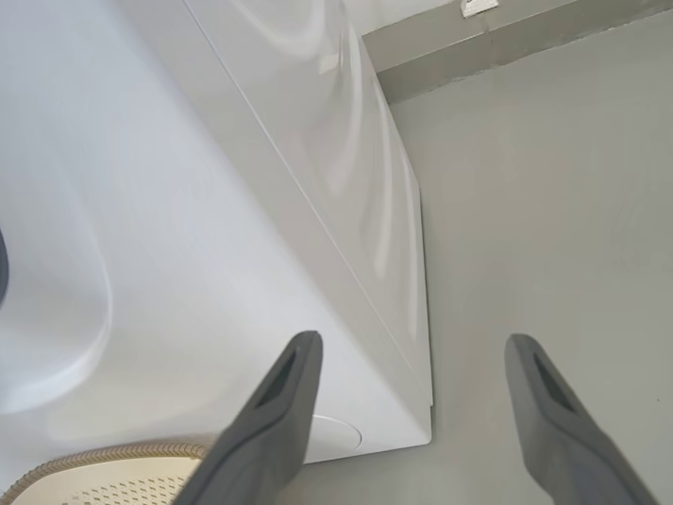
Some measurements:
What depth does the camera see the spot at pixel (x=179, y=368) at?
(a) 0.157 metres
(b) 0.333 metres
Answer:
(b) 0.333 metres
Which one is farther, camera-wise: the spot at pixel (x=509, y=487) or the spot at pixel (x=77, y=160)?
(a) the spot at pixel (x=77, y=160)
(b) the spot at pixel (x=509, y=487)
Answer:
(b) the spot at pixel (x=509, y=487)
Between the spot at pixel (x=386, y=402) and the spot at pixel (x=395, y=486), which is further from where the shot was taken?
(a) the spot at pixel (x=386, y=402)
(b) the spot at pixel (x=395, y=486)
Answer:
(b) the spot at pixel (x=395, y=486)
